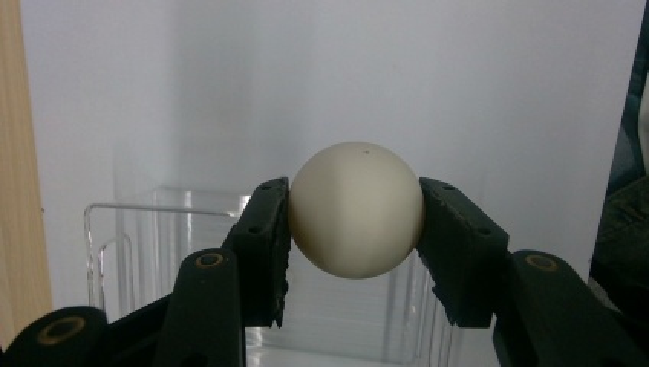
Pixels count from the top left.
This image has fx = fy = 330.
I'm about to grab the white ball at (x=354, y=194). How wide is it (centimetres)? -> Around 3.4 centimetres across.
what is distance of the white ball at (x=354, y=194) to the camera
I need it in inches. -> Around 3.0 inches.
